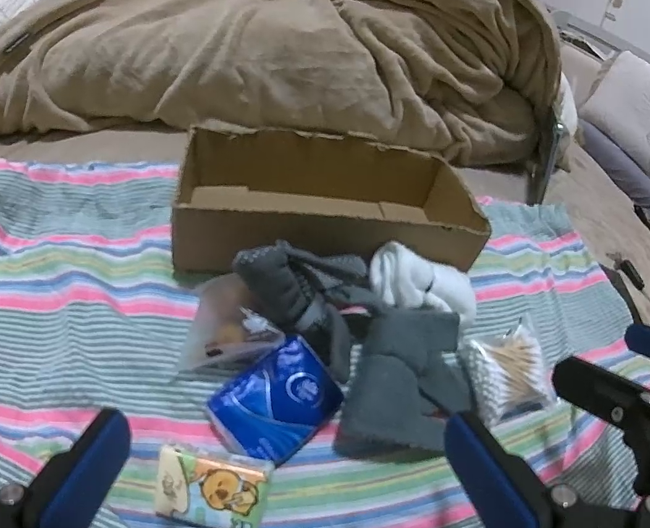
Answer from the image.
(1) Which one is closer up, point (522,115) or the striped cloth at (28,305)?
Solution: It's the striped cloth at (28,305).
(2) How far away does the rumpled tan blanket at (256,46) sit from the point where this was shot (cm)?
Solution: Close to 45.5 centimeters.
(3) How far is point (137,218) beyond the empty cardboard box at (324,217) as seen from the camera (cm)?
Solution: Looks like 7.5 centimeters.
(4) So how far away from us is the blue tissue pack at (275,402) in this picture (cm)?
Solution: 21.1 centimeters from the camera.
(5) quick check: point (376,496) or the cartoon tissue pack at (213,490) closer to cam?
Solution: That would be the cartoon tissue pack at (213,490).
(6) How far away from the viewer does point (400,140) sit (cm)?
Solution: Roughly 56.4 centimeters from the viewpoint.
(7) Which is closer to the camera if you compare point (578,187) and point (94,273)?
Solution: Point (94,273).
